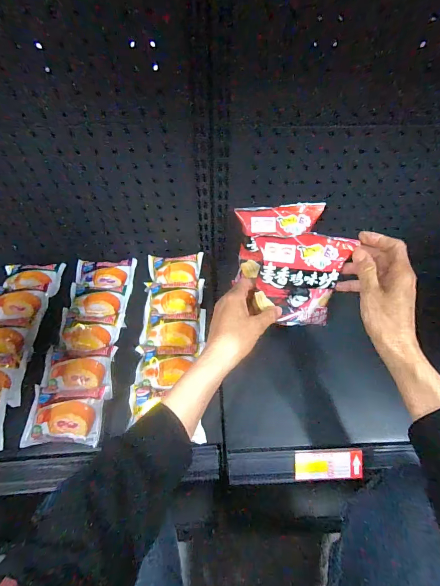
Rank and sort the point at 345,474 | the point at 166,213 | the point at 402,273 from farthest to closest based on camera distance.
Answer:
the point at 166,213 → the point at 345,474 → the point at 402,273

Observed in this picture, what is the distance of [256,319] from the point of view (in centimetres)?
40.2

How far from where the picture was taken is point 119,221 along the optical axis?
1.848 feet

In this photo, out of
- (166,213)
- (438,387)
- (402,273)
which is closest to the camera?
(438,387)

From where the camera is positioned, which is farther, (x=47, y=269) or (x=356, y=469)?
(x=47, y=269)

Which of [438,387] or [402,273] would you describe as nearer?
[438,387]

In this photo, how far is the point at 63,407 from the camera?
0.42 meters

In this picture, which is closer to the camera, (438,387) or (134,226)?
(438,387)

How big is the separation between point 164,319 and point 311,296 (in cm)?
22.6

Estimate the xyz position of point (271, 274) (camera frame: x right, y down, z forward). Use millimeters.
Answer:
(67, -24, 410)

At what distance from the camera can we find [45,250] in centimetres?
59.2

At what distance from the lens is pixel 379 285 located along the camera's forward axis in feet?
1.20

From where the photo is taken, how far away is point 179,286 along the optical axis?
0.54 metres

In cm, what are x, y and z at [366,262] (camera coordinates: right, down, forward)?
(17.7, -3.7, 38.0)

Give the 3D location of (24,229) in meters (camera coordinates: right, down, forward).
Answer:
(-0.353, -0.115, 0.569)

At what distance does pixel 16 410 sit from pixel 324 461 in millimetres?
432

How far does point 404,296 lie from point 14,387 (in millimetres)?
522

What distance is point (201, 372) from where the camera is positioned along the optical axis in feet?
1.17

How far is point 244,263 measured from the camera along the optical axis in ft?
1.76

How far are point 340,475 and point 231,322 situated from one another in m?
0.26

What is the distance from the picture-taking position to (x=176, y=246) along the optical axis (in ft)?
1.96

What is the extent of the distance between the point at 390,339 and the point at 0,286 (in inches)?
23.95

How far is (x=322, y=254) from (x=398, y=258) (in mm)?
85
